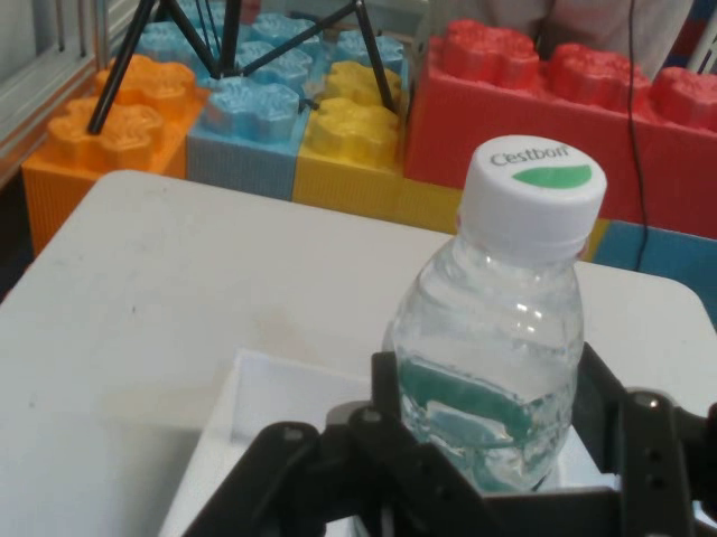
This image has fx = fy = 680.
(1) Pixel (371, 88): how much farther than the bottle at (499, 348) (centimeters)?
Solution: 88.3 cm.
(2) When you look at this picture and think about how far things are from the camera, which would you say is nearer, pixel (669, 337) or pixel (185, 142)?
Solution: Pixel (669, 337).
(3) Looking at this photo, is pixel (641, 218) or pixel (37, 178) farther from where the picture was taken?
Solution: Pixel (641, 218).
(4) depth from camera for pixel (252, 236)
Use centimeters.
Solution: 61.7 cm.
